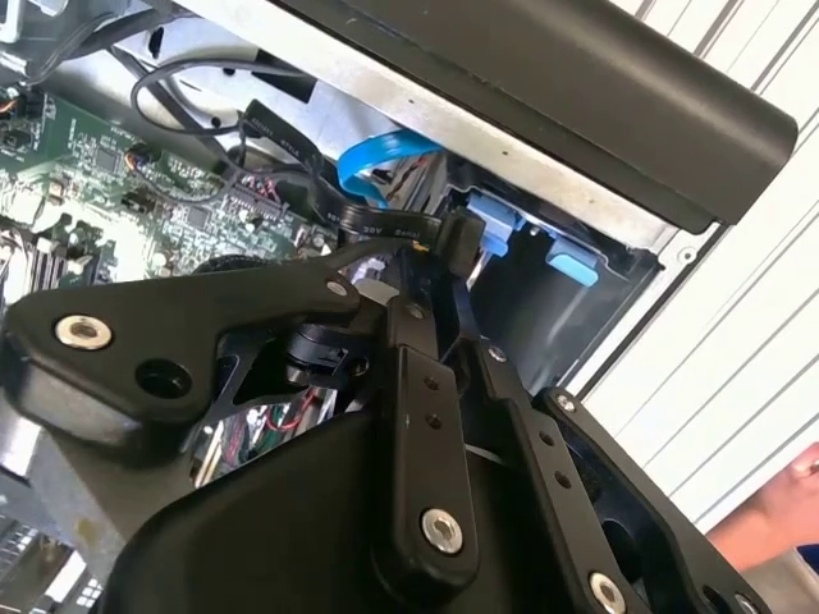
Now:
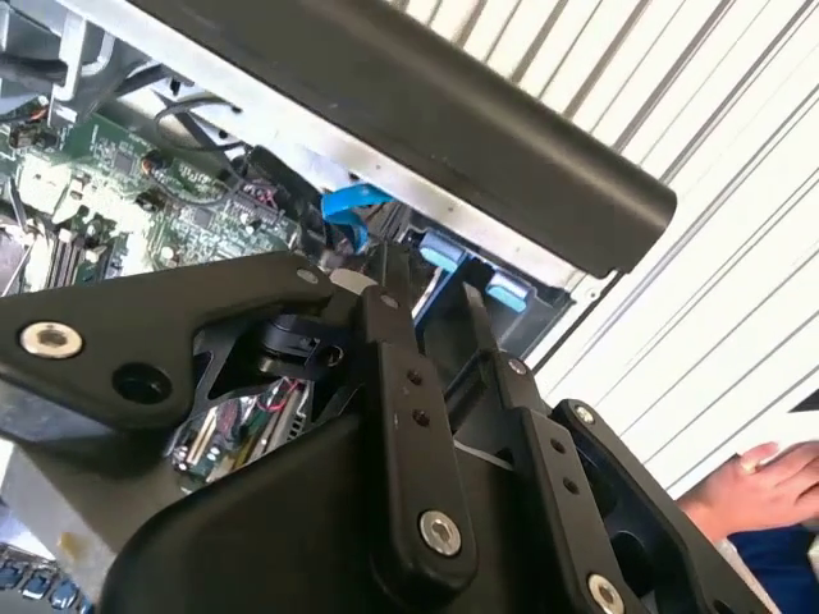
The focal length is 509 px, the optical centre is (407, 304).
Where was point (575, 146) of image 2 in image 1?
[663, 60]
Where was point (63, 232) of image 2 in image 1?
[42, 241]
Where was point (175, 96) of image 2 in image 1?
[156, 59]
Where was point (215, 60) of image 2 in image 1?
out of view
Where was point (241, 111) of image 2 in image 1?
[234, 72]
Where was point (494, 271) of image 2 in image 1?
[553, 239]
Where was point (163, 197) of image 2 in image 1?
[152, 196]
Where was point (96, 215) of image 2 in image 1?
[80, 223]
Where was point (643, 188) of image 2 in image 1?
[750, 112]
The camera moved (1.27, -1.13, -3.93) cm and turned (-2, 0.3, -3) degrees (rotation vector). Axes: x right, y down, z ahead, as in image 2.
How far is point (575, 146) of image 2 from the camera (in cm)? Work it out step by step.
Match in image 1: (663, 60)
Lens distortion: small
Without the rotation = (663, 60) rotated by (2, -0.3, 3) degrees = (677, 52)
Parallax in x = 677 − 575 = 102 px
Pixels from centre = 677 − 407 = 270 px
Depth = (focal length × move right − pixels from centre × move ahead) ÷ parallax = (509 × 1.27 − 270 × (-3.93)) ÷ 102 = (646.43 − (-1061.1)) ÷ 102 = 1707.53 ÷ 102 = 16.7 cm
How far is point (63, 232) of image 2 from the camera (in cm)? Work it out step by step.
Match in image 1: (42, 241)
Lens distortion: small
Without the rotation = (42, 241) rotated by (2, -0.3, 3) degrees = (40, 203)
Parallax in y = 203 − 232 = -29 px
Pixels from centre = 203 − 304 = -101 px
Depth = (focal length × move down − pixels from centre × move ahead) ÷ parallax = (509 × (-1.13) − (-101) × (-3.93)) ÷ (-29) = (-575.17 − 396.93) ÷ (-29) = -972.1 ÷ (-29) = 33.5 cm
